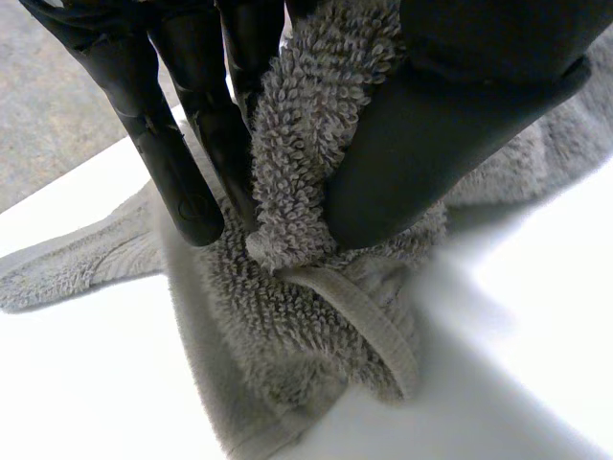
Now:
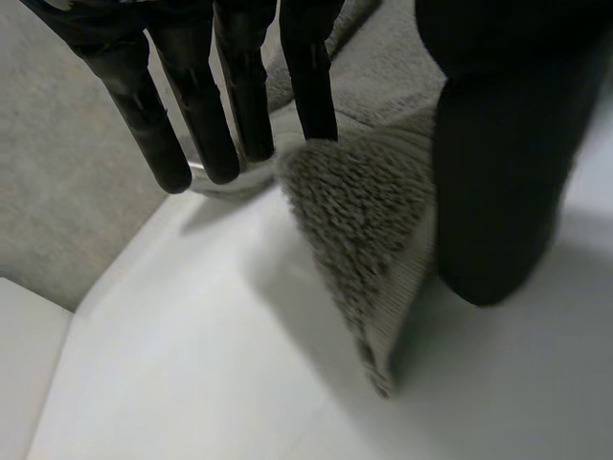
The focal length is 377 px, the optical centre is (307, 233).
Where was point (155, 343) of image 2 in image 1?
out of view
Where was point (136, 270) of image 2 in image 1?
[0, 243]
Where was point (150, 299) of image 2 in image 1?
out of view
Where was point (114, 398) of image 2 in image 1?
out of view
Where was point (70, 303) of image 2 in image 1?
out of view
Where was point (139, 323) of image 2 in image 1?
out of view
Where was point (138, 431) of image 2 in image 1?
out of view
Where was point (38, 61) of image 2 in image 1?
out of view
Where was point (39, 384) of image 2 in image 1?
out of view
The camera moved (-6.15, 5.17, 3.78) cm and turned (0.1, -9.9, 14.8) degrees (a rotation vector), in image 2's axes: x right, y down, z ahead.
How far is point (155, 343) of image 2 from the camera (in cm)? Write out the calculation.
Match in image 1: out of view, so can't triangulate
Estimated depth ≈ 32.8 cm
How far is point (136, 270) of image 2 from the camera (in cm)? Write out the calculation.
Match in image 1: (0, 243)
Lens distortion: small
Corrected for the turn = (0, 243) rotated by (-0.1, 9.9, -14.8) degrees = (106, 304)
Disparity in y = 304 - 270 = 34 px
Pixels from centre = 304 - 233 = 71 px
Depth = (focal length * move down - pixels from centre * move ahead) / disparity = (377 * 5.17 - 71 * 3.78) / 34 = (1949.09 - 268.38) / 34 = 1680.71 / 34 = 49.4 cm
